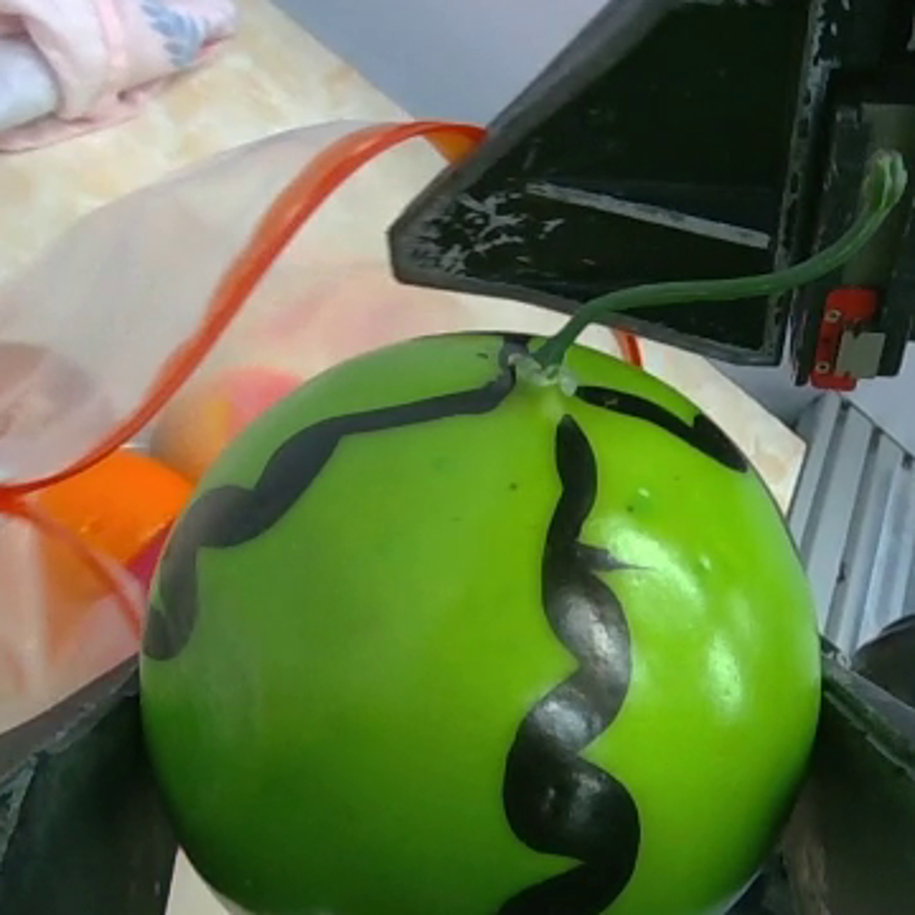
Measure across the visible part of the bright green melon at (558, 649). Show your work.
Physical size ≈ 7.1 cm
Edge pixels: (163, 782), (799, 569)
Size in pixels = √((799 - 163)² + (782 - 569)²) = 671 px
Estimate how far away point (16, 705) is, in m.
0.336
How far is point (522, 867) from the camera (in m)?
0.090
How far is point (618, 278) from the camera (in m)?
0.184
